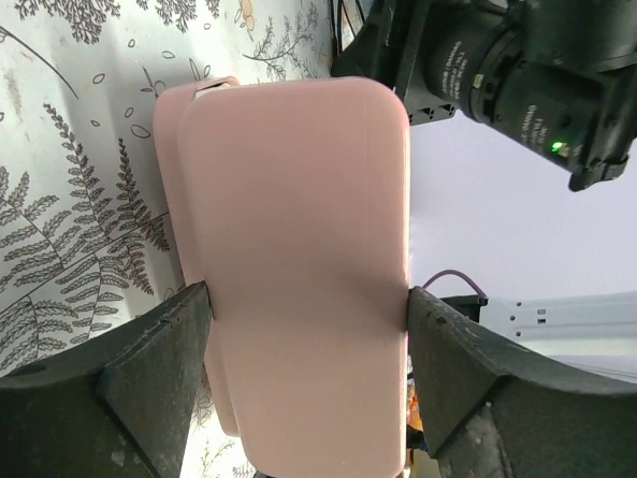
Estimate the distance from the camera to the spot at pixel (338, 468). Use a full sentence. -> The camera sees the spot at pixel (338, 468) at a depth of 17.1 centimetres.
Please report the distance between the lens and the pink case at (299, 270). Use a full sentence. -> The picture puts the pink case at (299, 270) at a depth of 13.5 centimetres.
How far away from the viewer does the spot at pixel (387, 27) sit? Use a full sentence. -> The spot at pixel (387, 27) is at a depth of 25.1 centimetres.
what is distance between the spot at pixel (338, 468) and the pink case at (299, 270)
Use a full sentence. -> The segment joining the spot at pixel (338, 468) and the pink case at (299, 270) has a length of 9.3 centimetres.
